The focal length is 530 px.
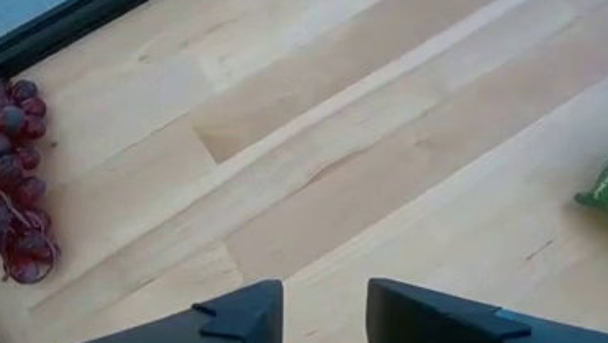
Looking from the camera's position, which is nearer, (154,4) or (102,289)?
(102,289)

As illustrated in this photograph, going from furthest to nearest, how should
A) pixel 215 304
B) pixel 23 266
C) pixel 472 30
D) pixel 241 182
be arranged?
pixel 472 30 → pixel 241 182 → pixel 23 266 → pixel 215 304

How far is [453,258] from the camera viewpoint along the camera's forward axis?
0.357 meters

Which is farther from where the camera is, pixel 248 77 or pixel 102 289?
pixel 248 77

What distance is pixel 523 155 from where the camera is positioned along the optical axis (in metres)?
0.383

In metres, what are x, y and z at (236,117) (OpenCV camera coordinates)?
(-0.050, -0.039, 0.391)

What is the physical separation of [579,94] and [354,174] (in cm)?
17.5

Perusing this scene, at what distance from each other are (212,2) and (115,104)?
0.110 meters

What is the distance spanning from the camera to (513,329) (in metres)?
0.068

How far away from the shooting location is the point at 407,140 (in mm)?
386

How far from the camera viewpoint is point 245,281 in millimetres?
350

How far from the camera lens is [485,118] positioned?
0.393 m

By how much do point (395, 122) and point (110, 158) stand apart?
207 millimetres

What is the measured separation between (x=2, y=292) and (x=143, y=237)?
0.103 meters

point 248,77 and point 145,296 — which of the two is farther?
point 248,77

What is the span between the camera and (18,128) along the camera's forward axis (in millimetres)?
345

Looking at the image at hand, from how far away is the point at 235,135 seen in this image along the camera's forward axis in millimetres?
386

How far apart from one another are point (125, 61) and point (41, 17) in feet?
0.231

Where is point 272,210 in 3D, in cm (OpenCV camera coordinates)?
(-2.2, 2.8, 36.7)

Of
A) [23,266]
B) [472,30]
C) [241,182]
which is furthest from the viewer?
[472,30]

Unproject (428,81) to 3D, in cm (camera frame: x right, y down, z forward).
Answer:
(9.1, -6.5, 40.2)

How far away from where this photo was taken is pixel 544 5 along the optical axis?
0.426 metres

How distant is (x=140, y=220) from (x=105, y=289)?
0.052 meters
